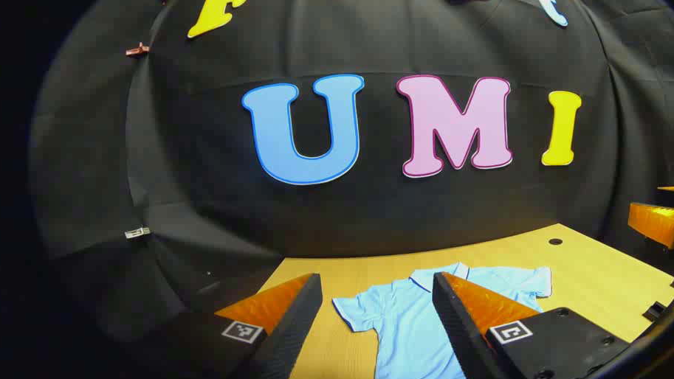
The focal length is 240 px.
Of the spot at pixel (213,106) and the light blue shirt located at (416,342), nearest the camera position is the light blue shirt located at (416,342).
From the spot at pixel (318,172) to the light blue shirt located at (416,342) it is 21.0 inches.
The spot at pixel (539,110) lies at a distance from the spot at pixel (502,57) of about 9.2 inches.
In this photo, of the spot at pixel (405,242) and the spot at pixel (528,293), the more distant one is the spot at pixel (405,242).
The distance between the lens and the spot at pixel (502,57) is 18.7 inches.
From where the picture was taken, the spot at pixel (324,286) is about 25.5 inches away.
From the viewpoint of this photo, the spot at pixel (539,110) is 19.8 inches away.
